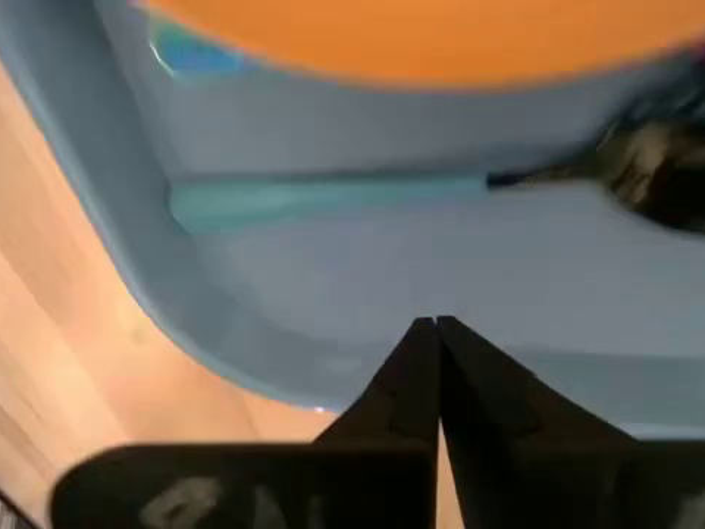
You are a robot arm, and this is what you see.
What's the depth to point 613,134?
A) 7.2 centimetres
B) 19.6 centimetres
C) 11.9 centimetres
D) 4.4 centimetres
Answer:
C
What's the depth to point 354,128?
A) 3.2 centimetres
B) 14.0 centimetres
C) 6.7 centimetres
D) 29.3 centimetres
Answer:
B
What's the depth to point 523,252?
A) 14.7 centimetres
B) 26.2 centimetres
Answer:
A
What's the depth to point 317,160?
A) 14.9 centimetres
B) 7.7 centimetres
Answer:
A
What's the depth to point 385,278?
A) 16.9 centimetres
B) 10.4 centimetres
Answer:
A
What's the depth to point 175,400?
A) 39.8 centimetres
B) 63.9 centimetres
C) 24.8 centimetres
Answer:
C
